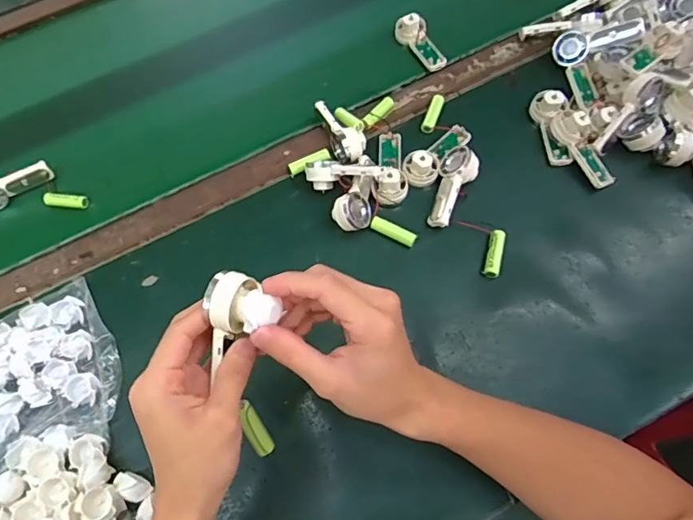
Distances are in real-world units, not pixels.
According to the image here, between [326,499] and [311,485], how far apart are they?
0.017 metres

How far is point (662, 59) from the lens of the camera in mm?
563

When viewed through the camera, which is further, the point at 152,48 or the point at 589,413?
the point at 152,48

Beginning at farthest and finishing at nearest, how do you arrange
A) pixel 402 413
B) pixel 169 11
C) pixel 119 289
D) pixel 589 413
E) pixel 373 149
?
pixel 169 11
pixel 373 149
pixel 119 289
pixel 589 413
pixel 402 413

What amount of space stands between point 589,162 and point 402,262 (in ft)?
0.766

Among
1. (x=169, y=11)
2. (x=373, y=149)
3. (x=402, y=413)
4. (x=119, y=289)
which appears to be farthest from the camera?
(x=169, y=11)

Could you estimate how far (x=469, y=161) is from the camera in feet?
1.773

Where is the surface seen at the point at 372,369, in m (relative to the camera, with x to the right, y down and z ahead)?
(0.015, 0.067, 0.305)

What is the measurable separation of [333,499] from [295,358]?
0.638ft

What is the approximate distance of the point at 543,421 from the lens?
38.6 cm

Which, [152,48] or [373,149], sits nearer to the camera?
[373,149]

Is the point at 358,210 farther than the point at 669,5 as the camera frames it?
No

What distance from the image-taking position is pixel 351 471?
44.5 cm

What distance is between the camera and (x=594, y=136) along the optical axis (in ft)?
1.845

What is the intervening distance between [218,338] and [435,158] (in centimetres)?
34.0

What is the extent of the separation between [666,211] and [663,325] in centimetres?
12.8

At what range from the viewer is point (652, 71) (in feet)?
1.840

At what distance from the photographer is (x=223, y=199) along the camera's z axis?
0.573m

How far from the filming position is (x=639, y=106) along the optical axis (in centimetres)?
53.7

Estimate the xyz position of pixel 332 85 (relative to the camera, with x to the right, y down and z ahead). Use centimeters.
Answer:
(-2.9, -35.0, 99.3)

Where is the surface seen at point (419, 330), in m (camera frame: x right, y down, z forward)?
(0.071, 0.070, 0.495)

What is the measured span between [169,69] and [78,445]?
71.4 cm

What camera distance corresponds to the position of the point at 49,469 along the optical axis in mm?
426
